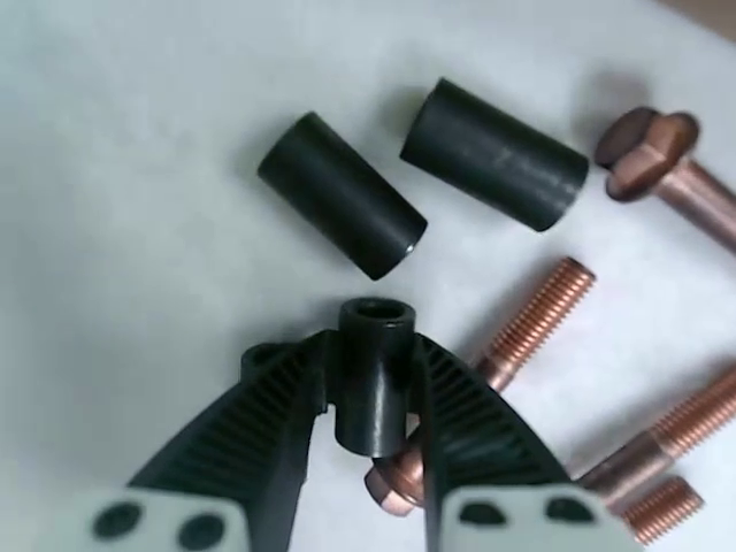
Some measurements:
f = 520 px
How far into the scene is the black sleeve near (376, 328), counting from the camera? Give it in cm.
Approximately 10.9 cm.
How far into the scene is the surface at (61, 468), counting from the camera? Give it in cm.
Approximately 13.9 cm.
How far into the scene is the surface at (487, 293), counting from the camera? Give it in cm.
Approximately 11.7 cm.
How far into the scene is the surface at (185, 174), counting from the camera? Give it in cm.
Approximately 11.1 cm.
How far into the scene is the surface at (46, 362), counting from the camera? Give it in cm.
Approximately 12.8 cm.
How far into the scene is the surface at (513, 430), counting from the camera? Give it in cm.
Approximately 9.3 cm.
